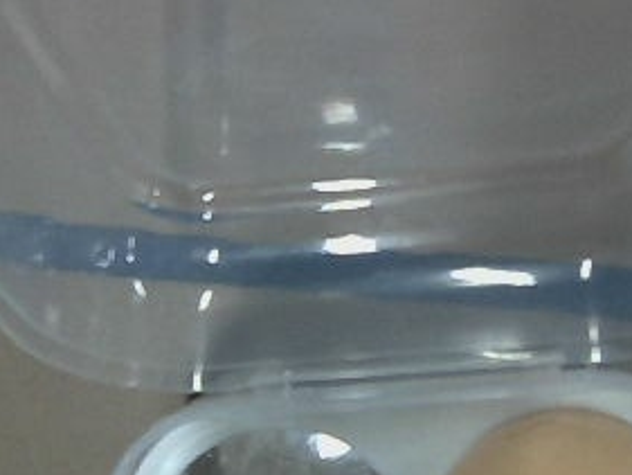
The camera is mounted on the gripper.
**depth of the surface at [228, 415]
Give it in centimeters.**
18.8

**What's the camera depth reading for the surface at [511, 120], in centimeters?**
18.2

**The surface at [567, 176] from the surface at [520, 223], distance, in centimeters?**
1.2

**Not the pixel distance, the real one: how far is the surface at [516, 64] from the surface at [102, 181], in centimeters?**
7.7

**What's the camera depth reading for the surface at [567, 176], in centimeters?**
18.3

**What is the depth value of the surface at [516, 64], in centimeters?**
18.0

